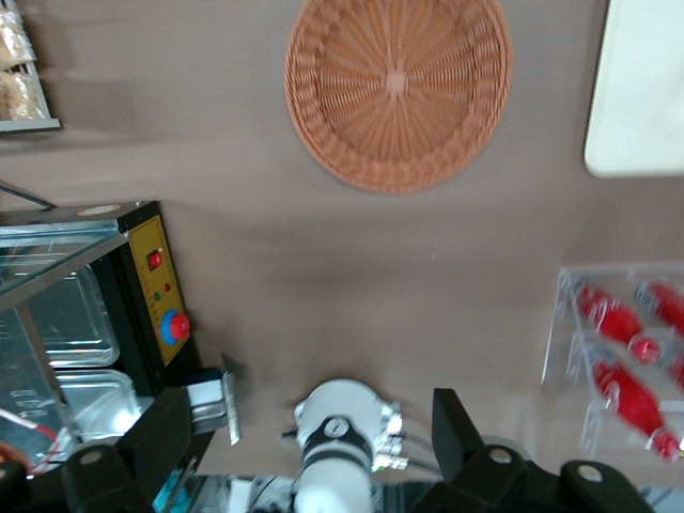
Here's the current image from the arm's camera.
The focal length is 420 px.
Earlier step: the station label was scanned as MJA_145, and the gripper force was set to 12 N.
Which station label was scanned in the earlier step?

MJA_145

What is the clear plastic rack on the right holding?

Red bottles with clear caps.

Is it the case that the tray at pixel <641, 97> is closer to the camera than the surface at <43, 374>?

nope

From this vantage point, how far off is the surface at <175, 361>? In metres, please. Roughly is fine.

around 0.70 m

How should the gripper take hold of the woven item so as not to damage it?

Gently, by its rim.

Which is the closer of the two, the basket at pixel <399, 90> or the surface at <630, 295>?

the basket at pixel <399, 90>

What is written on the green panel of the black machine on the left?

The panel is yellow, not green.

